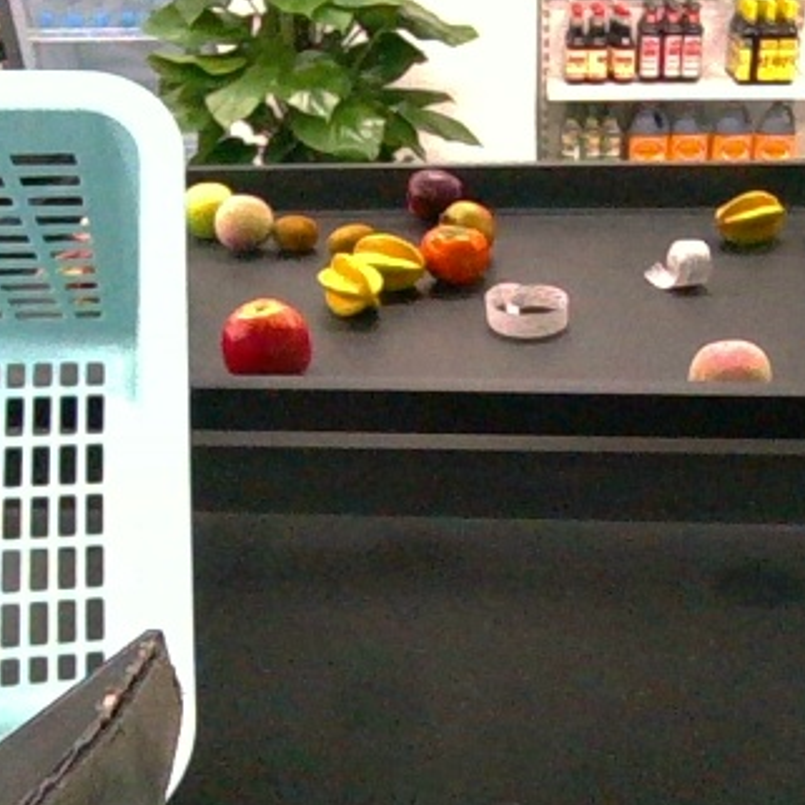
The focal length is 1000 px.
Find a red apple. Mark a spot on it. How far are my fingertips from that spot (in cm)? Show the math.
Where the fingertips would meet: at (563, 655), depth ≈ 10.0 cm
Red apple: at (264, 332), depth ≈ 104.1 cm
Ahead = object depth − fingertip depth = 104.1 − 10.0 = 94.1 cm
Right of the fingertips ≈ -23.8 cm
Down from the fingertips ≈ -12.6 cm
Distance = √(ahead² + right² + down²) = √(94.1² + (-23.8)² + (-12.6)²) = 97.9 cm
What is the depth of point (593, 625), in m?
0.737
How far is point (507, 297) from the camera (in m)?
1.210
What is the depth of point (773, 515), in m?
0.830
